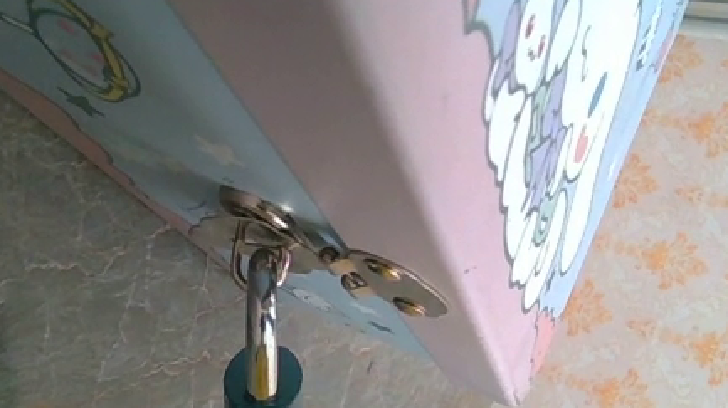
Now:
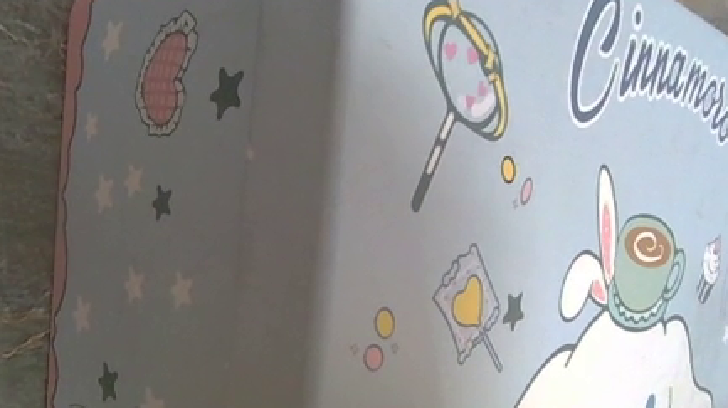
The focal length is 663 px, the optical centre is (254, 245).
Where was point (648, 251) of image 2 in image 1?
out of view
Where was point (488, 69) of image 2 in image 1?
out of view
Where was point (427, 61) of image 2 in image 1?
out of view
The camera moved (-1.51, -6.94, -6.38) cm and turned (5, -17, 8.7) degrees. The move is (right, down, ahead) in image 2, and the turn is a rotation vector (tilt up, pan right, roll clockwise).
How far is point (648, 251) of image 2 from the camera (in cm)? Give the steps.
In image 1: out of view, so can't triangulate
Depth by eye ≈ 12.7 cm
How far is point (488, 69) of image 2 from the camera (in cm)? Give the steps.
In image 1: out of view, so can't triangulate
Depth by eye ≈ 8.5 cm
